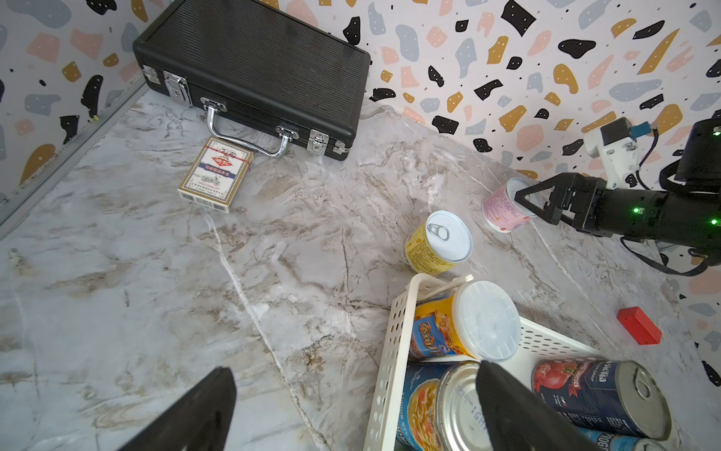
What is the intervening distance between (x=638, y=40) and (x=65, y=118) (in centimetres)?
82.1

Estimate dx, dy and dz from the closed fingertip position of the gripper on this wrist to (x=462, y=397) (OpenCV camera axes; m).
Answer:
(0.090, 0.079, 0.119)

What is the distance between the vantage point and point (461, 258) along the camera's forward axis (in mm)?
343

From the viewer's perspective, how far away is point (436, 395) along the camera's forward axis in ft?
0.689

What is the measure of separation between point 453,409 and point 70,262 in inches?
15.40

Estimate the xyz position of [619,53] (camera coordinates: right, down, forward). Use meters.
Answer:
(0.415, -0.267, 0.399)

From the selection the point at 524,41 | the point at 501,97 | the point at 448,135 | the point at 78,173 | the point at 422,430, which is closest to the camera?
the point at 422,430

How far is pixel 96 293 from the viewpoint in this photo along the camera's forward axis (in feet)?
0.837

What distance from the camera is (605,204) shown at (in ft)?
1.097

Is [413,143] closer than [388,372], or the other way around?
[388,372]

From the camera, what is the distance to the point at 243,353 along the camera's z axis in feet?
0.901

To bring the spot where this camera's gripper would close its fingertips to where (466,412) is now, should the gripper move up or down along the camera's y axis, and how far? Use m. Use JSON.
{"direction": "down", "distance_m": 0.088}

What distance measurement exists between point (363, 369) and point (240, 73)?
1.307 ft

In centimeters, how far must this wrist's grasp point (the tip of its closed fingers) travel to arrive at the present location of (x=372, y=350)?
24.0

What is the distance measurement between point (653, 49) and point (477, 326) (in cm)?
52.0

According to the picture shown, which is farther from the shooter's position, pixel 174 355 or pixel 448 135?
pixel 448 135

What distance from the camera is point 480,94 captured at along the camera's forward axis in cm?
49.1

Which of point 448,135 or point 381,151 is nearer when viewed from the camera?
point 381,151

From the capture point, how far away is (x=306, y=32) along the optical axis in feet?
1.402

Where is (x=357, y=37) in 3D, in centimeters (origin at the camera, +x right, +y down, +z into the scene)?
(0.2, -33.2, 45.6)

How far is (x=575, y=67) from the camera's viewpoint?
42.6 centimetres

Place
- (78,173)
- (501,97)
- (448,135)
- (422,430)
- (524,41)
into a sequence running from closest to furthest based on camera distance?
(422,430), (78,173), (524,41), (501,97), (448,135)

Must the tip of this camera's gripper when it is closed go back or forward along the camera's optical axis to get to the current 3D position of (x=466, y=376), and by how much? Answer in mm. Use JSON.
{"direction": "forward", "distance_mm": 125}

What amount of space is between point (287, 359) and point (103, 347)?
0.570 ft

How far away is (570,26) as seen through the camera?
385 mm

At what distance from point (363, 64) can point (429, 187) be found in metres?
0.235

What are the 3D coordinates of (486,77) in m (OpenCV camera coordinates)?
(0.239, -0.269, 0.465)
